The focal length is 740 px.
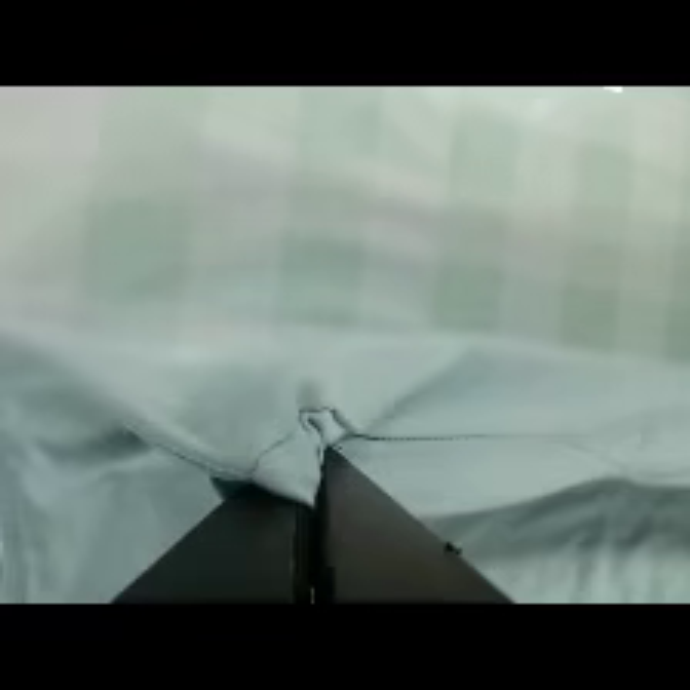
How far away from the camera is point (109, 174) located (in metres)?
0.26

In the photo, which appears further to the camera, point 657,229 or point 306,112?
point 657,229

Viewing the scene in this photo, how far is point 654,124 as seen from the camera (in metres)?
0.38

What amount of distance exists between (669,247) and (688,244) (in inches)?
0.53

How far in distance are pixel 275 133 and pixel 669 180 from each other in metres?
0.22

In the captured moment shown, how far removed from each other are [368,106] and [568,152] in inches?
4.33

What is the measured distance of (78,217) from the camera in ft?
0.85

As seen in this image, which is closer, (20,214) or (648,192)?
(20,214)

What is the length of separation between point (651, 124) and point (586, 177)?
0.176 feet

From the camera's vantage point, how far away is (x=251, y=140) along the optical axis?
0.29 m

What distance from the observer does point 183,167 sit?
0.905 ft

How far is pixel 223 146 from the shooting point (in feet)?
0.93

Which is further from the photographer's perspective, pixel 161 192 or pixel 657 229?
pixel 657 229

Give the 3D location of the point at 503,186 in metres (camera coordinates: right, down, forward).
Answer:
(0.083, -0.078, 0.338)

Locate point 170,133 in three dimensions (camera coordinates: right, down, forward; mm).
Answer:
(-56, -83, 274)

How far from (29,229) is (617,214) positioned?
276 millimetres

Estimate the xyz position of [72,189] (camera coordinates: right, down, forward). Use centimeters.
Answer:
(-8.7, -5.9, 25.9)

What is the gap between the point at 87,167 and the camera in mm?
262

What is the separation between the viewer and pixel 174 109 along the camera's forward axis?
0.900 feet

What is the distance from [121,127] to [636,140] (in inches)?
10.12

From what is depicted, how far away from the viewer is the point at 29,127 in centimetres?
25.3
